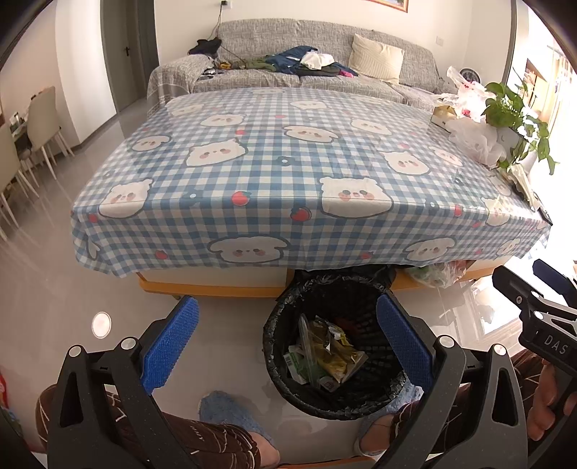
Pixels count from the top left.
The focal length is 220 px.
3D dist point (133,311) to point (208,79)	124.1 cm
camera-to-point (470,222) distance	30.2 cm
point (136,155) distance from point (418,239)	55.8 cm
point (208,79) range from camera	99.8 cm
closer to camera (point (311,222) vs point (133,311))	Point (311,222)
camera depth of point (418,239)	33.7 cm
point (136,155) z-depth	35.1 cm
